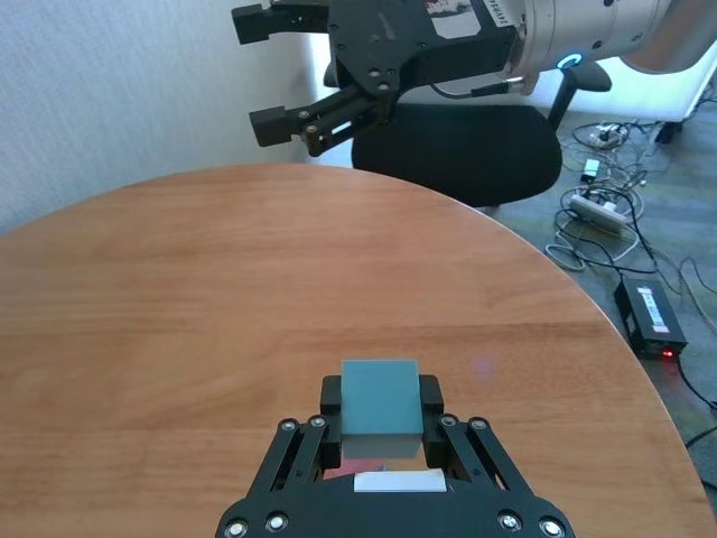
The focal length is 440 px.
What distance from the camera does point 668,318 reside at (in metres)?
1.090

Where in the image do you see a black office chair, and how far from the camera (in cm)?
[471,151], 104.5 cm

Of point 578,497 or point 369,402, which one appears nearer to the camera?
point 369,402

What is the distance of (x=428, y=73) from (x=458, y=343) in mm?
175

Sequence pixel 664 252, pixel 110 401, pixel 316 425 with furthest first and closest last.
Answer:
pixel 664 252 > pixel 110 401 > pixel 316 425

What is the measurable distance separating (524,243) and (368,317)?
0.155m

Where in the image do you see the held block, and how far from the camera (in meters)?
[381, 395], 0.162 meters

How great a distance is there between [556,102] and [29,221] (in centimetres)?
112.5

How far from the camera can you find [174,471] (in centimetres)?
25.2

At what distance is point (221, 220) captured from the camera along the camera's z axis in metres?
0.419

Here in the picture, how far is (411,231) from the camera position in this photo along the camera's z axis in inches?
15.53

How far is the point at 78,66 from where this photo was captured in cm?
50.2

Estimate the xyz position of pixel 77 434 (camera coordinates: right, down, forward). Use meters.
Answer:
(-0.172, 0.100, 0.271)

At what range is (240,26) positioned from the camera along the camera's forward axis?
25.2cm

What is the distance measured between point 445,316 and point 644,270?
4.087 ft

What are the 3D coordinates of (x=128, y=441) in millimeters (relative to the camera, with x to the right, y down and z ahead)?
(-138, 102, 267)

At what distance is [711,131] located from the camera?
1815 mm

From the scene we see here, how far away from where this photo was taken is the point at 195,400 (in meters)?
0.284

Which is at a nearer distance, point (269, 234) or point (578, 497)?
point (578, 497)
